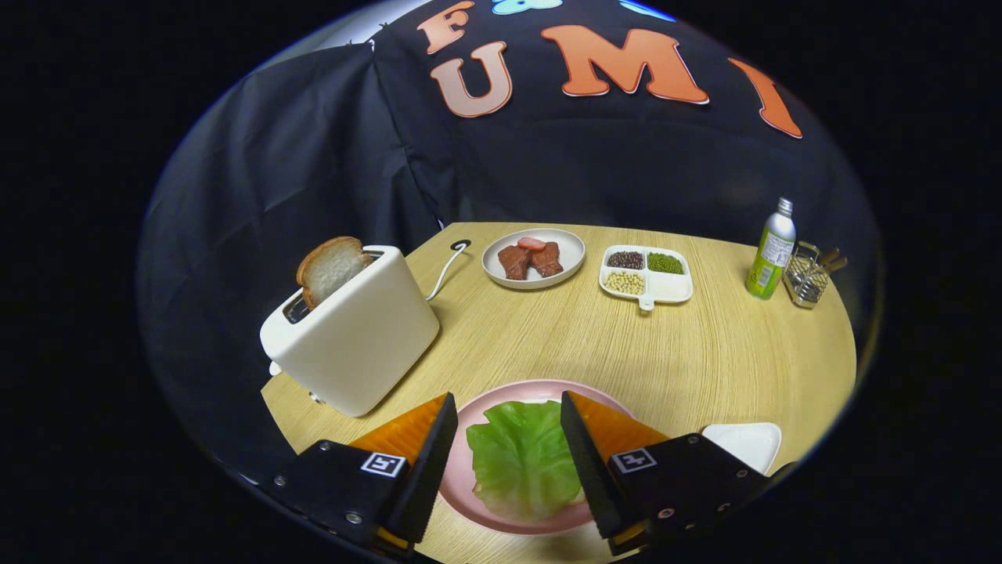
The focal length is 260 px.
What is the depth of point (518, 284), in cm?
42.9
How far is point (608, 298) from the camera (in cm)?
38.5
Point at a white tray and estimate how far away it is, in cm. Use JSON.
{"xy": [666, 287], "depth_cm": 35.6}
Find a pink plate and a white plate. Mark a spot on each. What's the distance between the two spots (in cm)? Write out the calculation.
Pink plate: pixel (530, 390), depth: about 26.0 cm
White plate: pixel (572, 245), depth: about 51.3 cm
Gap in the image plane: about 25.7 cm
Depth gap = 51.3 - 26.0 = 25.3 cm
Straight-line distance = sqrt(gap in the image plane^2 + depth gap^2) = sqrt(25.7^2 + 25.3^2) = 36.1 cm
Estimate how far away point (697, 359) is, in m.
0.253
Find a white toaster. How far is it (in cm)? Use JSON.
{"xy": [349, 345], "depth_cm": 23.7}
